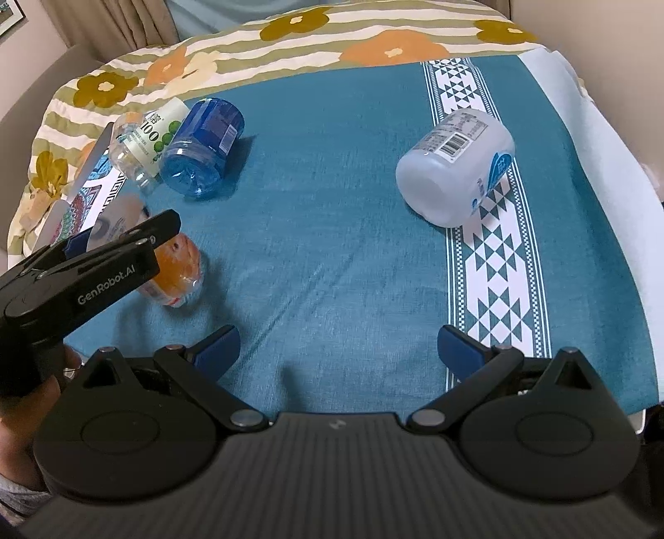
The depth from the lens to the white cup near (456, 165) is 167mm.
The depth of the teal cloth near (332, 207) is 245mm.
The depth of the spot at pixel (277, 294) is 218mm.
